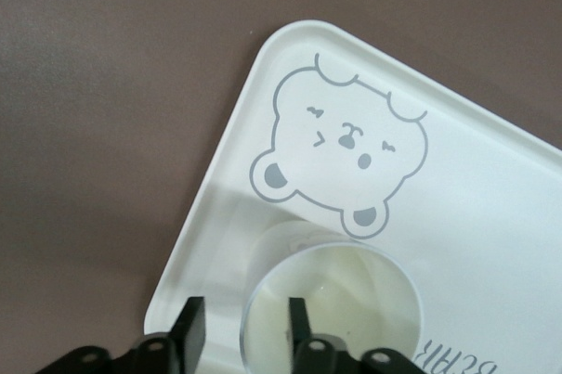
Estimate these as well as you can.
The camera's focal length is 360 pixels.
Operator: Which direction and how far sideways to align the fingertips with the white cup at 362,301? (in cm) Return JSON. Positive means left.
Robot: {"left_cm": -6.2}
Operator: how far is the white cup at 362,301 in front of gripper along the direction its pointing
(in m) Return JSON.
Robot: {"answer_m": 0.031}
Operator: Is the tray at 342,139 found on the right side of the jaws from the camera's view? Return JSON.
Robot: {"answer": true}
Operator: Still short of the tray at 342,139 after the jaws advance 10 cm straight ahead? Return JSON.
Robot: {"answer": false}
